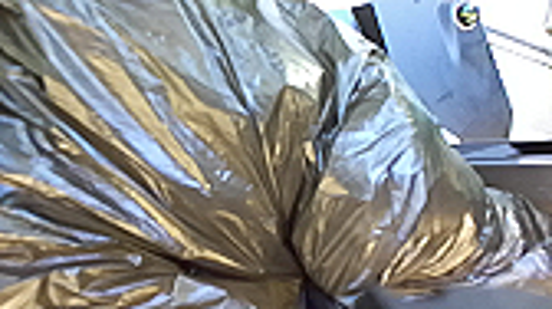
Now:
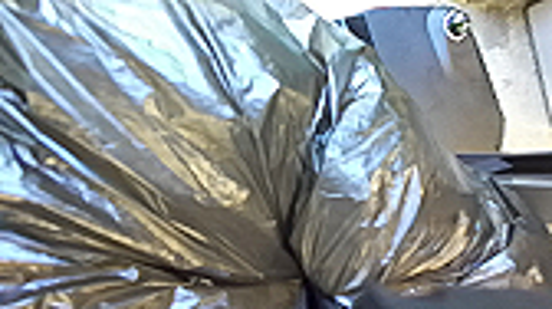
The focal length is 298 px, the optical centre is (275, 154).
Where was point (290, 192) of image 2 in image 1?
moved
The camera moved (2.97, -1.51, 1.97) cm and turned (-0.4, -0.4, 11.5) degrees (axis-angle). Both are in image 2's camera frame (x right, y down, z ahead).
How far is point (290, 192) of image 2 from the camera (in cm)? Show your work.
Match in image 1: it moved, so can't triangulate
Estimated depth ≈ 12.8 cm
